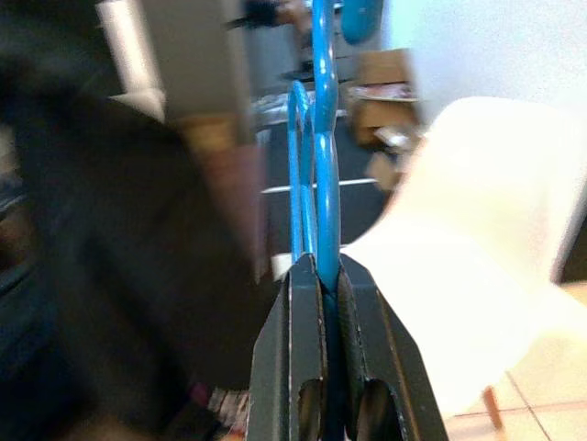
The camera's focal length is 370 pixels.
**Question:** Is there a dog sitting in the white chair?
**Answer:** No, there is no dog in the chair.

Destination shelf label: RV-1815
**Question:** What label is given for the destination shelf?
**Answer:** RV-1815

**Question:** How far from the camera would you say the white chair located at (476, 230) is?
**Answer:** 29.9in.

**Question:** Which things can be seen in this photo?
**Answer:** There is a shiny blue rod-like object, a dark gripper, a white chair, some dark fabric and some cardboard boxes.

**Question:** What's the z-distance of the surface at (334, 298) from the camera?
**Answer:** 3.5in.

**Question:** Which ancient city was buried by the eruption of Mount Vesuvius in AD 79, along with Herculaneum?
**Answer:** Pompeii

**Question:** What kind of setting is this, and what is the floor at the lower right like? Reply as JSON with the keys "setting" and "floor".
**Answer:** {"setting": "indoor room", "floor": "light beige tiles"}

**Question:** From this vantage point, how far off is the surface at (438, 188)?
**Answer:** 32.2in.

